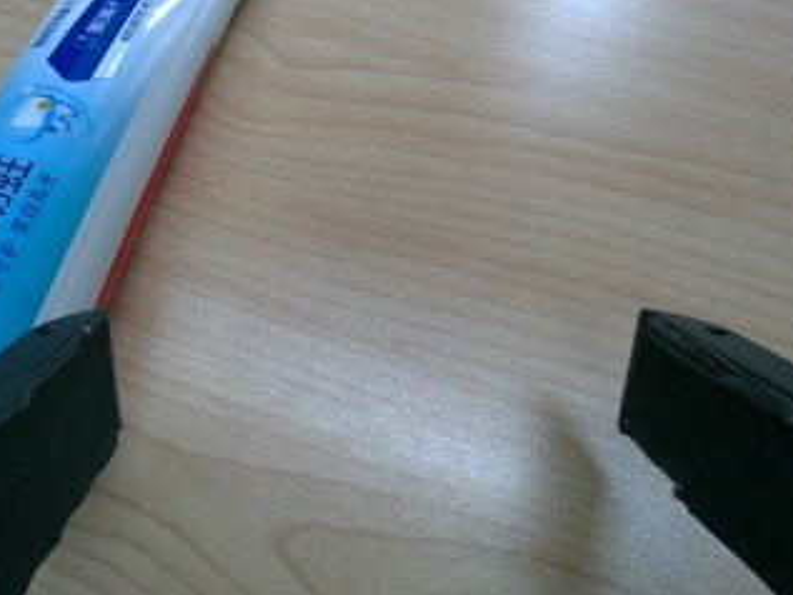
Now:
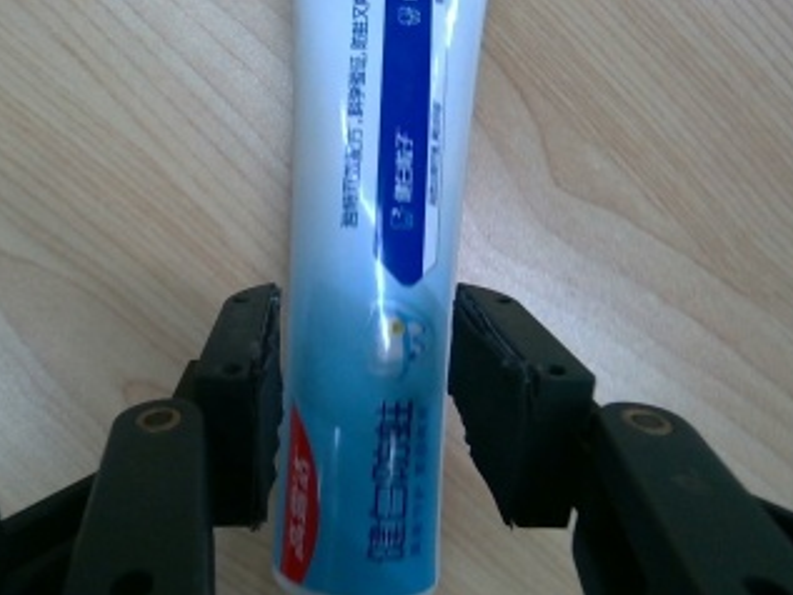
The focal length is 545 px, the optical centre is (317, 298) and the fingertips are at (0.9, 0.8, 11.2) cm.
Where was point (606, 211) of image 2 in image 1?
[343, 70]
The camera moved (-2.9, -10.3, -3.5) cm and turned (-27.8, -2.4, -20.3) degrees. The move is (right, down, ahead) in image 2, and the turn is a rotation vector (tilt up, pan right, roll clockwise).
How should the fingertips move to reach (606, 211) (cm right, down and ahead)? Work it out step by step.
Same point in image 1: (343, 70)
Lens distortion: small
With the camera's turn undone = (343, 70) rotated by (27.8, 2.4, 20.3) degrees = (555, -314)
Parallax in y = -314 − 211 = -525 px
Pixels from centre = -314 − 298 = -612 px
Depth = (focal length × move down − pixels from centre × move ahead) / parallax = (545 × (-10.3) − (-612) × (-3.5)) / (-525) = (-5613.5 − 2142) / (-525) = -7755.5 / (-525) = 14.8 cm
Right of the camera = (x − centre x) × depth / focal length = (606 − 317) × 14.8 / 545 = 7.8 cm
Down from the camera = (y − centre y) × depth / focal length = (211 − 298) × 14.8 / 545 = -2.4 cm
From the fingertips = (right, down, depth) − fingertips = (7.8, -2.4, 14.8) − (0.9, 0.8, 11.2) = (6.9, -3.2, 3.6) cm
If I closed now, would that point be between the fingertips? no
